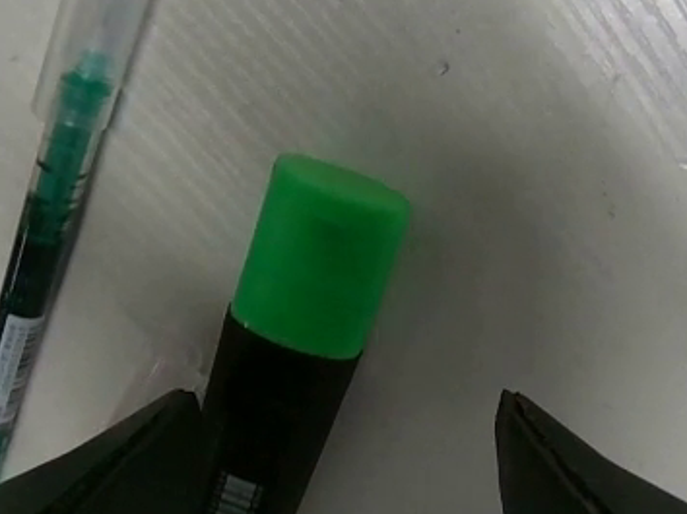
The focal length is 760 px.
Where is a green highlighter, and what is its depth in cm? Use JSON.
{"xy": [328, 235], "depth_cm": 13.5}
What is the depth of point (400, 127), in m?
0.141
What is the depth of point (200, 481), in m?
0.163
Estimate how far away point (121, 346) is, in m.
0.167
